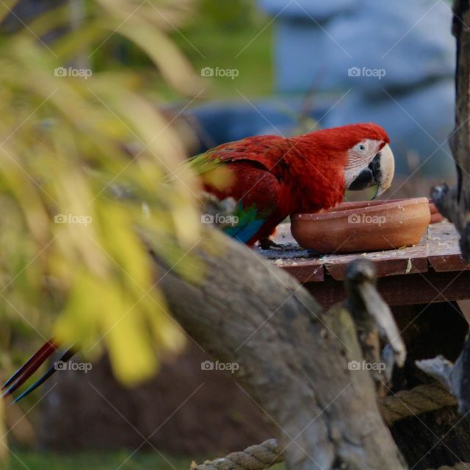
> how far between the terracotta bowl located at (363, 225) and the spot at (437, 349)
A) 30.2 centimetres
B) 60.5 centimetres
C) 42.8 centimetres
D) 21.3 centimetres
A) 30.2 centimetres
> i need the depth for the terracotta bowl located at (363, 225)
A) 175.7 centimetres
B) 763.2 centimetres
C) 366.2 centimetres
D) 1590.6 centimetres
A) 175.7 centimetres
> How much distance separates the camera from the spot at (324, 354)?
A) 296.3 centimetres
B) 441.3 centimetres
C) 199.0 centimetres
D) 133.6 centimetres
D) 133.6 centimetres
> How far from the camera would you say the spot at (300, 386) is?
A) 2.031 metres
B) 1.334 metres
B) 1.334 metres
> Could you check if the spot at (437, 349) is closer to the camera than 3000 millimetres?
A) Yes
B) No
A) Yes
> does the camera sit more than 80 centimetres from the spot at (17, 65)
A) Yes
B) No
A) Yes
